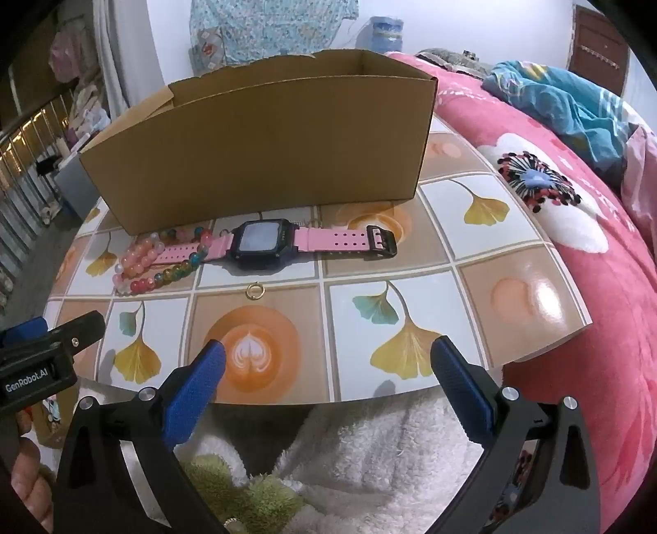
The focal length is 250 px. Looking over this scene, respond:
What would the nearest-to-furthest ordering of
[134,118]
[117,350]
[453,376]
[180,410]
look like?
[180,410]
[453,376]
[117,350]
[134,118]

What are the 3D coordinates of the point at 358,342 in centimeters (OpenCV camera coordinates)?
(2.0, 4.3, 14.8)

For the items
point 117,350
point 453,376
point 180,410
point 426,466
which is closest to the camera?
point 180,410

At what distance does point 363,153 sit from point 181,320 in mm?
183

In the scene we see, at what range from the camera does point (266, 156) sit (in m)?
0.17

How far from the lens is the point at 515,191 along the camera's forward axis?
0.23 metres

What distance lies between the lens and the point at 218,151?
15.7 cm

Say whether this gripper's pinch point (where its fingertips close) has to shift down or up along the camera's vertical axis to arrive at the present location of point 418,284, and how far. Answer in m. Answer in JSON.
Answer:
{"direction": "up", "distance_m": 0.028}

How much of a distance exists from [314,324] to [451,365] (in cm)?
9.0

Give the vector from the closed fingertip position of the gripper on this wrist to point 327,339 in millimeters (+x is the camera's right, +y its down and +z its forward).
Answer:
(0, 5, 21)

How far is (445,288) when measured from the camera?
0.16 m

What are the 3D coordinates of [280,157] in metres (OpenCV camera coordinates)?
(-0.034, -0.084, 0.171)

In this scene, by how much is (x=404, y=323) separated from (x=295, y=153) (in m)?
0.14

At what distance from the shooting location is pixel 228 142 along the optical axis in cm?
15.3

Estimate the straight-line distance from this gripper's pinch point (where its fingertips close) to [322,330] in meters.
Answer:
0.03

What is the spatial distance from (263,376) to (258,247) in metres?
0.09

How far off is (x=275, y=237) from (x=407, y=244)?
0.328 feet

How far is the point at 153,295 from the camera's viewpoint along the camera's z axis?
0.17 meters

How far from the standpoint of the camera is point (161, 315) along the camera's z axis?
162 millimetres

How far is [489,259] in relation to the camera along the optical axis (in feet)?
0.54

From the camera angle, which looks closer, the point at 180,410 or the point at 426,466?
the point at 180,410

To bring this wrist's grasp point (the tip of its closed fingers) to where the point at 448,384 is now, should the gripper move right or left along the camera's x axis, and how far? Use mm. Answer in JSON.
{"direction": "right", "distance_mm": 49}

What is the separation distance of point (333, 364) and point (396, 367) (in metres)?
0.04

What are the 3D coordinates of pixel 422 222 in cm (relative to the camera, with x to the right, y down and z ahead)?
(8.2, -4.2, 20.0)

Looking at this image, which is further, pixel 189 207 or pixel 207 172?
pixel 189 207

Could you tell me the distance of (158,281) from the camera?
17.5 centimetres

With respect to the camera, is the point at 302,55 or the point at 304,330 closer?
the point at 304,330
